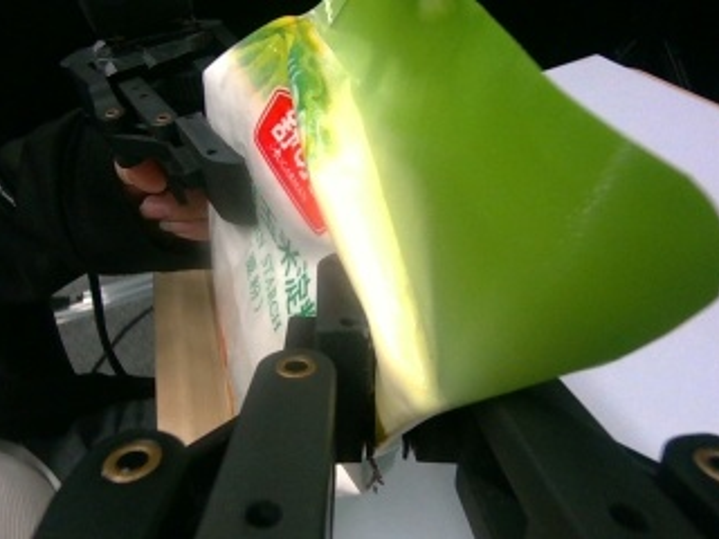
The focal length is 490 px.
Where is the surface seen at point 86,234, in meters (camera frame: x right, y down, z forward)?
(-0.153, -0.019, 0.262)

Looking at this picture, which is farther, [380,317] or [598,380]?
[598,380]

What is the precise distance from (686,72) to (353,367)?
166.3 cm

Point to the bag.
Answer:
(479, 203)

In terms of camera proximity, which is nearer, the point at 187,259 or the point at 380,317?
the point at 380,317

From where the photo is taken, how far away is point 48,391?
1.248ft

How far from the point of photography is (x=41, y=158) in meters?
0.256

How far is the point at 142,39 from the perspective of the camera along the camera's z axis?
0.672ft

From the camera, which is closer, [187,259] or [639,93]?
[187,259]

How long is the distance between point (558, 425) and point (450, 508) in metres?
0.221

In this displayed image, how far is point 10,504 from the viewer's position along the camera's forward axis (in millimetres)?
289

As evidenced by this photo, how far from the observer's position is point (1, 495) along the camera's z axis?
0.290 metres

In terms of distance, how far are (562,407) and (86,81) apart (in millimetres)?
200

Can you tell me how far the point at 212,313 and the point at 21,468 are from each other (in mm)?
170

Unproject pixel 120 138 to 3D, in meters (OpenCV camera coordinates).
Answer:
(-0.084, -0.046, 0.166)

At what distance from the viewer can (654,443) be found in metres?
0.270

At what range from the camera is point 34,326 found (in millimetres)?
432

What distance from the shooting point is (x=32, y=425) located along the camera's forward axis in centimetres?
36.0
